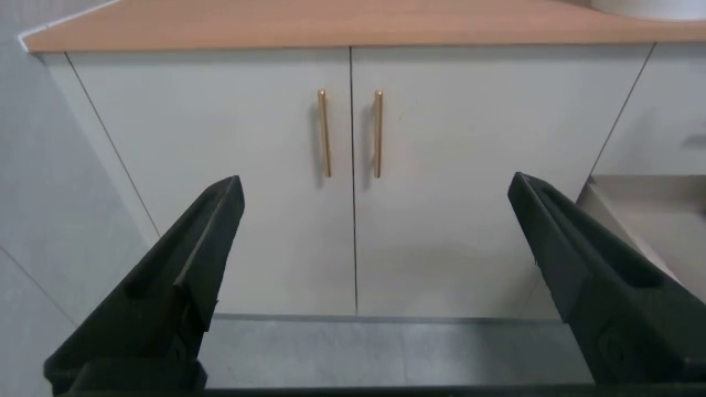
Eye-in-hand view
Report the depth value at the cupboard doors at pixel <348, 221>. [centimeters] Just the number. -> 67.5
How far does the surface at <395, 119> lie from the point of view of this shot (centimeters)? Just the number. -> 53.2
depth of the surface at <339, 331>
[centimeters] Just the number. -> 98.3
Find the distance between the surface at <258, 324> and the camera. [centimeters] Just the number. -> 100.0
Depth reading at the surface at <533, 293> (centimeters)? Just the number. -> 80.1
